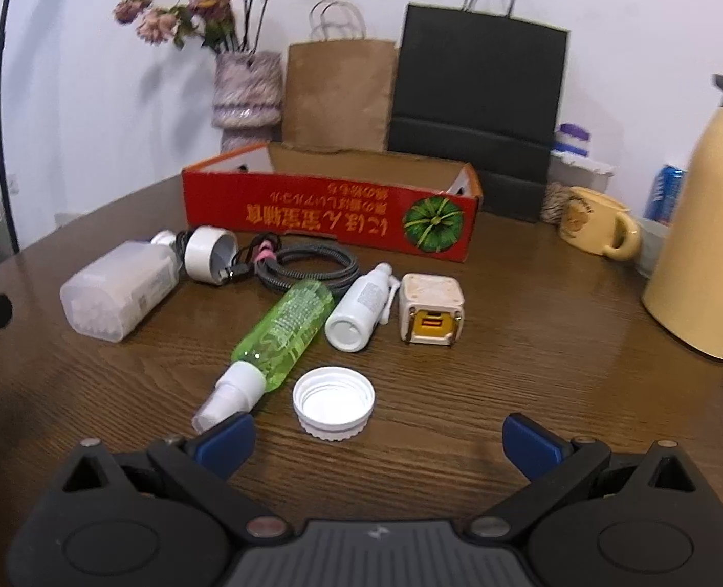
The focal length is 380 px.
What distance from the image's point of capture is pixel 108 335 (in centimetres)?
22.9

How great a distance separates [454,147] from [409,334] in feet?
1.353

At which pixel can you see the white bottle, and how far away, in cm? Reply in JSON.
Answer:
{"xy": [360, 308], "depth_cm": 24.1}

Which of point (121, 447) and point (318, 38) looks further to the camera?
point (318, 38)

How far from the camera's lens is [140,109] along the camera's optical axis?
0.786 meters

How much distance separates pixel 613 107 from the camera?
528 mm

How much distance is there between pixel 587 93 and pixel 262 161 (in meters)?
0.589

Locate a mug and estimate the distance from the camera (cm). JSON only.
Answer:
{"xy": [597, 228], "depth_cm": 45.7}

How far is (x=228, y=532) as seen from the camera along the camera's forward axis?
0.174ft

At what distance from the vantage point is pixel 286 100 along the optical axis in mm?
655

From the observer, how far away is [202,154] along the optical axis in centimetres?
80.6

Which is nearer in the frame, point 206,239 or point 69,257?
point 206,239

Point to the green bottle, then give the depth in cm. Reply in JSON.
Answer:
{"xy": [285, 326], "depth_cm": 21.7}

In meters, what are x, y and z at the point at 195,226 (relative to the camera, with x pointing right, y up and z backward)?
(-0.203, 0.084, -0.432)

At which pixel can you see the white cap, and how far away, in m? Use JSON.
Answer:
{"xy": [334, 402], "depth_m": 0.184}

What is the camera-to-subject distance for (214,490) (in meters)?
0.064

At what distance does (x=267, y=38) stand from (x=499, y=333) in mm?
736

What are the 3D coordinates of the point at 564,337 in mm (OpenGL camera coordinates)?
(165, -34, -278)

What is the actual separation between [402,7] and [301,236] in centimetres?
51.0

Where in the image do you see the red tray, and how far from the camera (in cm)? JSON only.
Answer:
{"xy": [328, 212], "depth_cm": 38.7}

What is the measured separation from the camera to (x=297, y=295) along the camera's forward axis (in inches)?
9.68

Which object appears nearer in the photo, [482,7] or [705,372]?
[705,372]
